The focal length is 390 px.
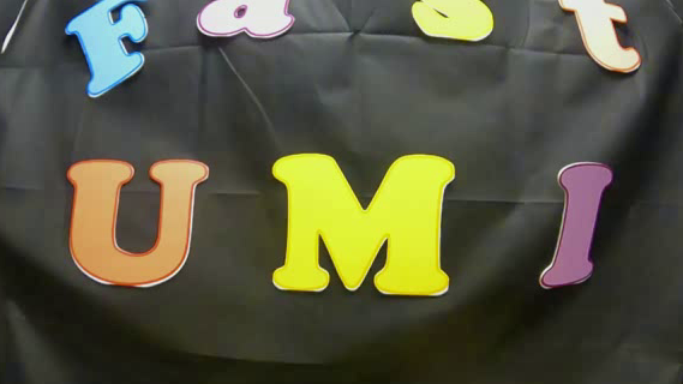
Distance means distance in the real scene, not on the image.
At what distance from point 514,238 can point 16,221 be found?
1.008 meters

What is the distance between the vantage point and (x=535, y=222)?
25.99 inches

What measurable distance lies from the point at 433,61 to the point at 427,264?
1.426 ft

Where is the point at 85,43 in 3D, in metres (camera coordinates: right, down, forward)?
(-0.572, -0.430, 0.703)

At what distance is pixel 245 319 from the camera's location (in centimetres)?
65.3

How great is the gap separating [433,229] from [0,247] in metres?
0.902

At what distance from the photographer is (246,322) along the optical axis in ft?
2.142

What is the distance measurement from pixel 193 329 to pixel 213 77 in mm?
561

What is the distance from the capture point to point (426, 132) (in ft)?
2.252

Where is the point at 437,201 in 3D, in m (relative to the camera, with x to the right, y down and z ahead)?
(0.173, 0.015, 0.676)

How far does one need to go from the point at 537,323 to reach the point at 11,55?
1.413 m

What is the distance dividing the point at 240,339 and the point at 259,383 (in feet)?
0.388

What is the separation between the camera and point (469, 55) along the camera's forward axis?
69.9 centimetres

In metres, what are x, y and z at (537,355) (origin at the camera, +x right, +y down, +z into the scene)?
(0.426, 0.359, 0.660)

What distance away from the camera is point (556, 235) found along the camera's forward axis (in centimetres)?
66.1

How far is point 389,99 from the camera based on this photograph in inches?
27.44

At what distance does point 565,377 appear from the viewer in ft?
2.052

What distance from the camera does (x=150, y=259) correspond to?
646 millimetres
